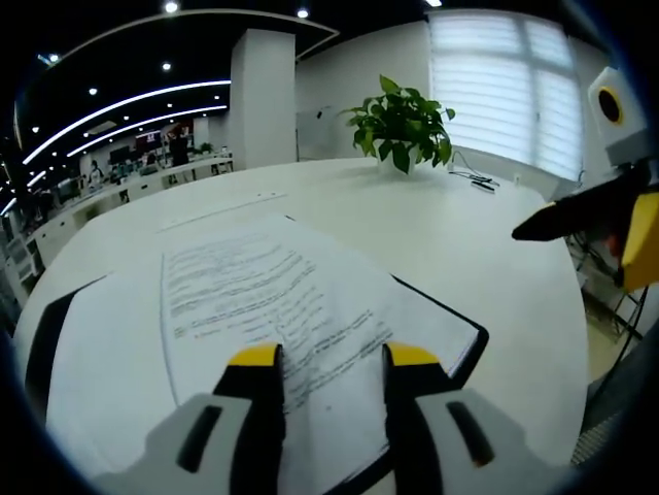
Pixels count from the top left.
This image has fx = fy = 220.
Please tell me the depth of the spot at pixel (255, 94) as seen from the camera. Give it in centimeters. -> 205.5 centimeters
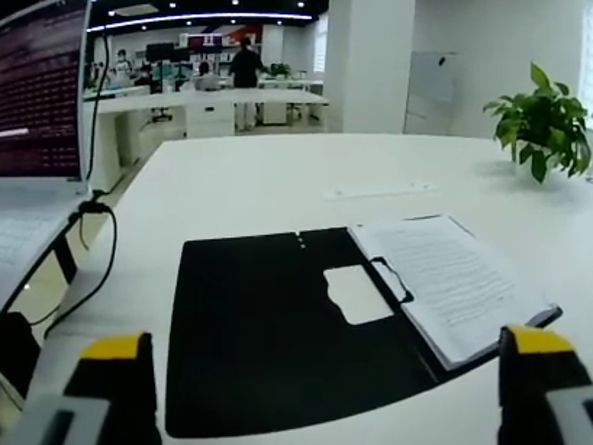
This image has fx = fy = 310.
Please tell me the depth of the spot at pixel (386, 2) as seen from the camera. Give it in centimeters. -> 230.6 centimeters
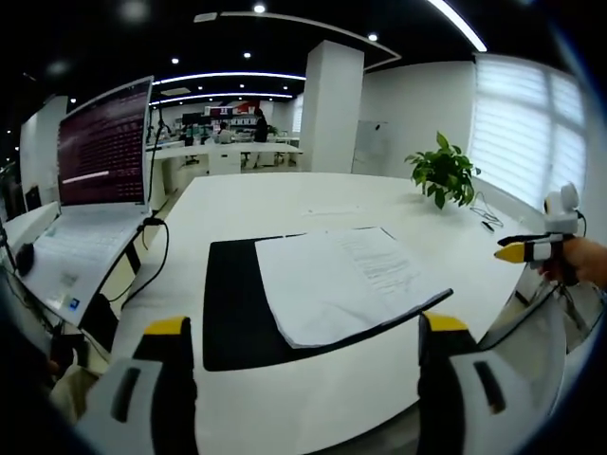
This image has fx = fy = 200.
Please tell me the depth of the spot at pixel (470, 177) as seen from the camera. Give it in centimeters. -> 73.0 centimeters
